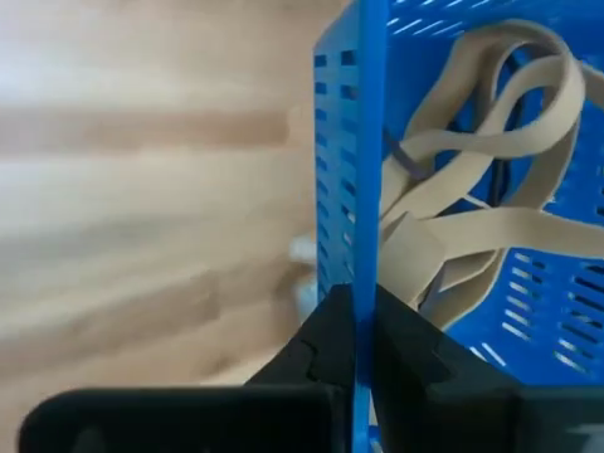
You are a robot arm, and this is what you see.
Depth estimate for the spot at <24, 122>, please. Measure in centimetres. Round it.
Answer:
roughly 24 cm
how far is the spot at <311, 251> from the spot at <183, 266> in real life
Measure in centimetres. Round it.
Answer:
roughly 12 cm
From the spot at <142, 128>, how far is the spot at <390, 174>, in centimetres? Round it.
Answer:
roughly 20 cm
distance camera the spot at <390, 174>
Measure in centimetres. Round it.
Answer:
roughly 15 cm
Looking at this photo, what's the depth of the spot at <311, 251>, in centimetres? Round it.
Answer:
roughly 37 cm
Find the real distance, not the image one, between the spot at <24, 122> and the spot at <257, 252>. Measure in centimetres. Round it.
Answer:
roughly 18 cm
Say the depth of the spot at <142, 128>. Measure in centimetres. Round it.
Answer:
roughly 28 cm
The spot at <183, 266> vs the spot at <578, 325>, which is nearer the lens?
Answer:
the spot at <578, 325>
